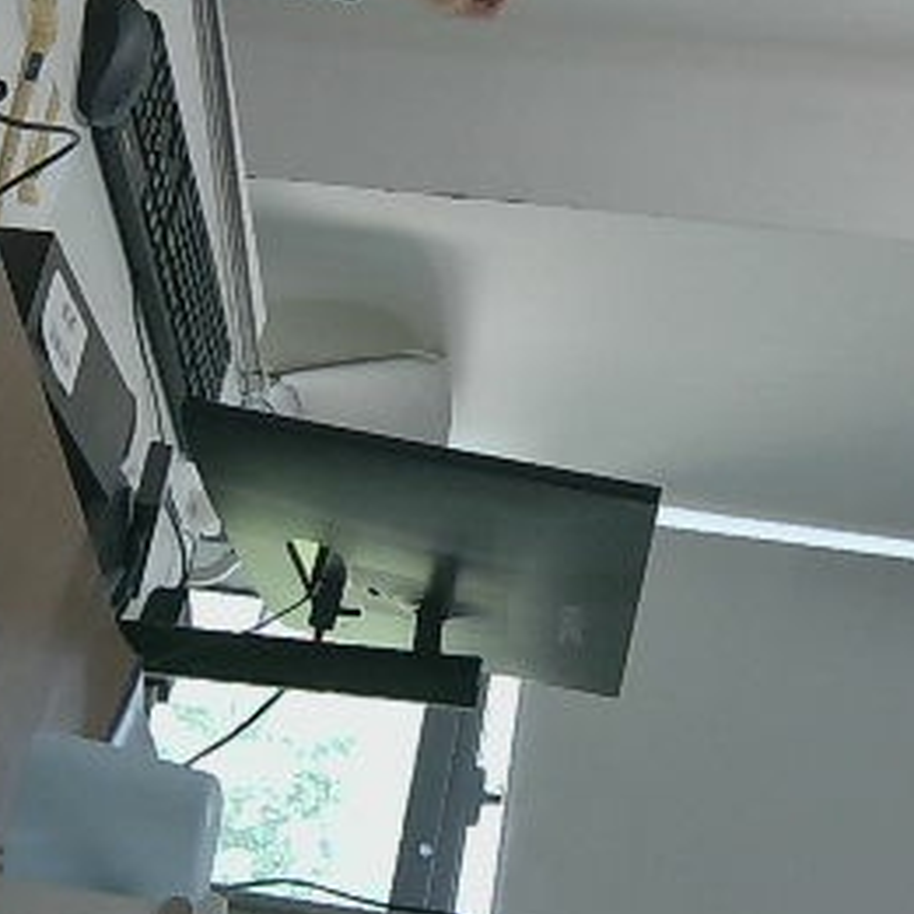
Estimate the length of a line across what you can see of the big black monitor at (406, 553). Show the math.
Actual size ≈ 31.1 cm
Endpoints: (223, 519), (640, 598)
Size in pixels = √((640 − 223)² + (598 − 519)²) = 424 px
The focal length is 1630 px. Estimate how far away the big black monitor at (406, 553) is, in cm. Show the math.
Distance = focal length × actual size ÷ size in pixels = 1630 × 31.1 ÷ 424 = 119.6 cm
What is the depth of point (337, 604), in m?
1.312
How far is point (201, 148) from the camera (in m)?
1.523
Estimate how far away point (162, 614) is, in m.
1.489
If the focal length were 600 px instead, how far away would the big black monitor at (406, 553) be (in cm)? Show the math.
Distance = focal length × actual size ÷ size in pixels = 600 × 31.1 ÷ 424 = 44.0 cm
